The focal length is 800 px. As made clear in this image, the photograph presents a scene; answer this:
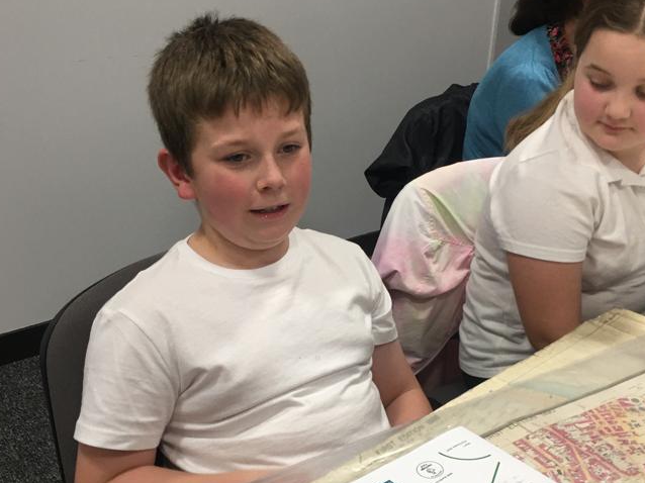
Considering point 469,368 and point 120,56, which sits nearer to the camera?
point 469,368

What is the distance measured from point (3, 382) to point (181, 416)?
1.44 meters

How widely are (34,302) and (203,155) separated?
1.51 metres

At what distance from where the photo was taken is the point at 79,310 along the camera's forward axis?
90 centimetres

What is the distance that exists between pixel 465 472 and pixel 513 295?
21.4 inches

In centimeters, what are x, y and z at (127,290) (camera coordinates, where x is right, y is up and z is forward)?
(-21, -5, 87)

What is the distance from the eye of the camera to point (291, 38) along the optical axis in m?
2.44

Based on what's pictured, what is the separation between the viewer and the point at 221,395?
876 millimetres

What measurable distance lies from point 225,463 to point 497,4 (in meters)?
2.48

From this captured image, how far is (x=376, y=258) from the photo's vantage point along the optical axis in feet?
4.15

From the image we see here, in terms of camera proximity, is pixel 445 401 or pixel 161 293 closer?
pixel 161 293

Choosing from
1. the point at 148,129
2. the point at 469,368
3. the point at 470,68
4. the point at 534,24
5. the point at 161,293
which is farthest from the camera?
the point at 470,68

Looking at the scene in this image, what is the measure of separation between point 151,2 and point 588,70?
4.51 ft

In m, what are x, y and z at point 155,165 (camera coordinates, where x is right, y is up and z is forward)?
(-0.47, 0.21, 2.29)

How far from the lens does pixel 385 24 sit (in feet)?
8.73

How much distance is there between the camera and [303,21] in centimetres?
245

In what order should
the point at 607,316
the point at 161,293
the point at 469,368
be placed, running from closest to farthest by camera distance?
the point at 161,293, the point at 607,316, the point at 469,368

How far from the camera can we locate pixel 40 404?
81.1 inches

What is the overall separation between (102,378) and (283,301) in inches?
8.7

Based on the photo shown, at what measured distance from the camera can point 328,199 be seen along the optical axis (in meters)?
2.76

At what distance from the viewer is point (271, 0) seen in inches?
92.8

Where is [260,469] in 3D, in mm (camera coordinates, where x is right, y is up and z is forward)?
(-67, -246, 850)

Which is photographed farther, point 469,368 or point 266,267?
point 469,368
